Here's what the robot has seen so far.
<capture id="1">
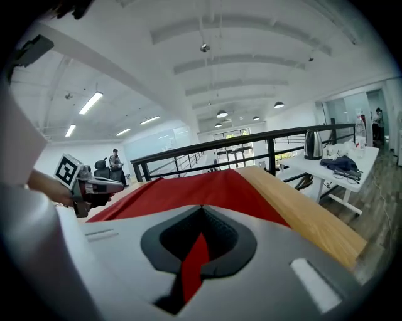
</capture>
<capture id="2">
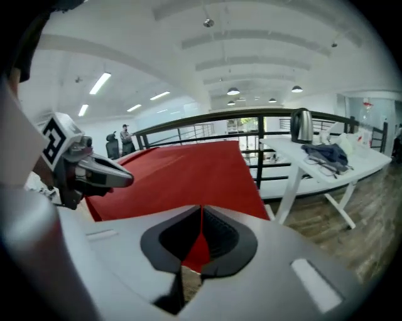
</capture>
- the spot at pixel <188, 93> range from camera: 10.3 feet
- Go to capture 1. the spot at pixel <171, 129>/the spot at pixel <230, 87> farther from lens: the spot at pixel <171, 129>
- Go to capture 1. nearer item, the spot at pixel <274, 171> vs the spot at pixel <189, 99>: the spot at pixel <274, 171>
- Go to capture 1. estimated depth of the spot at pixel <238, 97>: 15.7 feet
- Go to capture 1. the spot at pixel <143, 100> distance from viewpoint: 12.2 feet
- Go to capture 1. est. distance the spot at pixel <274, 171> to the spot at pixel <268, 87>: 18.9 feet
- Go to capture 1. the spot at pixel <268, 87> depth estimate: 12.6 feet
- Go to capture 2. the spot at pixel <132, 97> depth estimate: 15.0 feet
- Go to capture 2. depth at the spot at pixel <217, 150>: 1.8 feet
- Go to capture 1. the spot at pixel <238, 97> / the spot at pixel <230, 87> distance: 4.0 feet
